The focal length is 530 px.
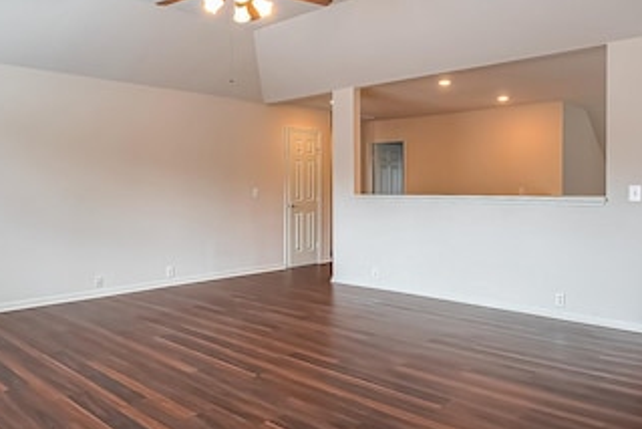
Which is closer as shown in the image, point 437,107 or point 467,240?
point 467,240

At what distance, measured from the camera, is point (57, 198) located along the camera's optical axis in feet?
19.3

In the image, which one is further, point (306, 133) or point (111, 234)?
point (306, 133)

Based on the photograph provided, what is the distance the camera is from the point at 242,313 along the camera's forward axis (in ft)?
17.8

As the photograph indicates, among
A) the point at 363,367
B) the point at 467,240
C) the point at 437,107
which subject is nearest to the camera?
the point at 363,367

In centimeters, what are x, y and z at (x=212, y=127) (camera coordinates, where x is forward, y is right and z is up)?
(717, -150, 123)

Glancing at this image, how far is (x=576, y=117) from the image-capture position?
25.4 feet

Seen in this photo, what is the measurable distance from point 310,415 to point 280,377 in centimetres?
62

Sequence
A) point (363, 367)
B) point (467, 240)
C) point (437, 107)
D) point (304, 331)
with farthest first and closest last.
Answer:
point (437, 107) → point (467, 240) → point (304, 331) → point (363, 367)

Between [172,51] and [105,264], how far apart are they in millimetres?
2627

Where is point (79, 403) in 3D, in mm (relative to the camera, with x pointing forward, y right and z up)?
(3300, -1437, -1101)

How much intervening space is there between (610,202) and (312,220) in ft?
15.8

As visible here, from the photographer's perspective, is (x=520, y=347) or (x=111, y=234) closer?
(x=520, y=347)

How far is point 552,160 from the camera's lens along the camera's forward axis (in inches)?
296

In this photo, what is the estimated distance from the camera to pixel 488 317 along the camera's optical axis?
5.13m

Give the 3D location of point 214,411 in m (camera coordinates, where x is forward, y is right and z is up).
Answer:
(3.15, -0.61, -1.10)

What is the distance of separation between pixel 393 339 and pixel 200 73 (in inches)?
162

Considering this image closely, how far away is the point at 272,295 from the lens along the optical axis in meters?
6.26

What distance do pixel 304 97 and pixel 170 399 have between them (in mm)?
4738

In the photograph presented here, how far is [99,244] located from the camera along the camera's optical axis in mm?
6265

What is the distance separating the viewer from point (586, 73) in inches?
225

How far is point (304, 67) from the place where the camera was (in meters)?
6.40

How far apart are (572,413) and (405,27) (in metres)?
3.62
